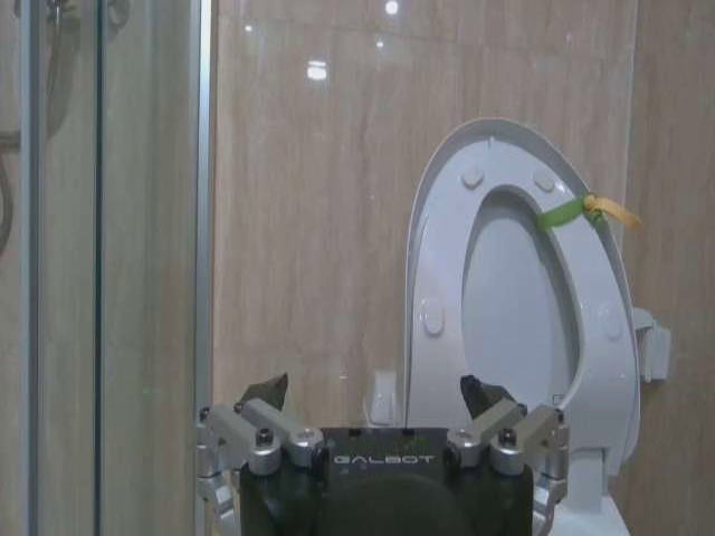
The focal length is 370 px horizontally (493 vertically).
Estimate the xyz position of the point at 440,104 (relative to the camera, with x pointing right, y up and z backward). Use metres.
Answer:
(0.202, 0.315, -0.907)

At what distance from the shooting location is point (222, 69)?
84.1 centimetres

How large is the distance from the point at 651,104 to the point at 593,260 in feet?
1.739

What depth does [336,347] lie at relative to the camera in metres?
0.869

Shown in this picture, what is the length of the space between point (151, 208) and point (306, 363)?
1.349 feet

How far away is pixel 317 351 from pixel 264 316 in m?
0.140

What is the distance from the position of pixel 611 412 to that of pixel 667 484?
1.470 feet

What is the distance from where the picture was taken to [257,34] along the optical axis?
850 mm

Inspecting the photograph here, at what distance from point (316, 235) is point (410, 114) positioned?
32.4 cm

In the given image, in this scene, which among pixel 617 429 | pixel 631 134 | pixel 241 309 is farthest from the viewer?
pixel 631 134

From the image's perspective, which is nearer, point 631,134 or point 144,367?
point 144,367

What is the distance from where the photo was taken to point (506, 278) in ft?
2.140

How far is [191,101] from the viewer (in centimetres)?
77.6

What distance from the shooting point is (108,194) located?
484 millimetres

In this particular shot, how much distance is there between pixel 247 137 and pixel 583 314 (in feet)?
2.432

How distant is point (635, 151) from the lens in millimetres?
949

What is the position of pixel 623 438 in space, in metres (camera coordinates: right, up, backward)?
(0.432, -0.206, -0.585)

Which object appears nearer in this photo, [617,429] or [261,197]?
[617,429]

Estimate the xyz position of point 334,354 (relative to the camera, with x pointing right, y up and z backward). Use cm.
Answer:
(-6.2, -15.0, -86.8)

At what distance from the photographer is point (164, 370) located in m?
0.706

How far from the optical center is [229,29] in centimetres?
84.2

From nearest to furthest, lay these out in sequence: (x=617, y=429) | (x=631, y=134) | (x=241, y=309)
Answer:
(x=617, y=429) → (x=241, y=309) → (x=631, y=134)
